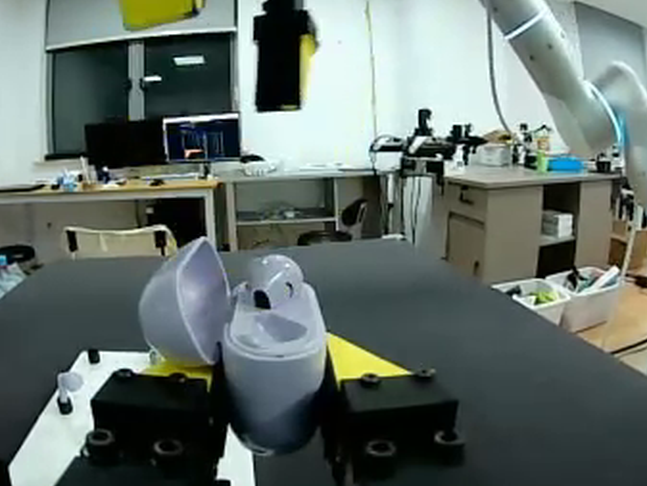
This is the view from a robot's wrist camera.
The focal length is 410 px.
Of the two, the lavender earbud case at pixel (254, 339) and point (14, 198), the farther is point (14, 198).
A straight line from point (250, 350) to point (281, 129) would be 108in long.
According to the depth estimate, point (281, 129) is 106in from the camera.
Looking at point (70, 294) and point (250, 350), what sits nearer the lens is point (250, 350).
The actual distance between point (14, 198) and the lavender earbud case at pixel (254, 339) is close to 100in.
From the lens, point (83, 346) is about 14in away.
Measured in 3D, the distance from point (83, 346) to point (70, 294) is 7in.
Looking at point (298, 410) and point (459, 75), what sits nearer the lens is point (298, 410).
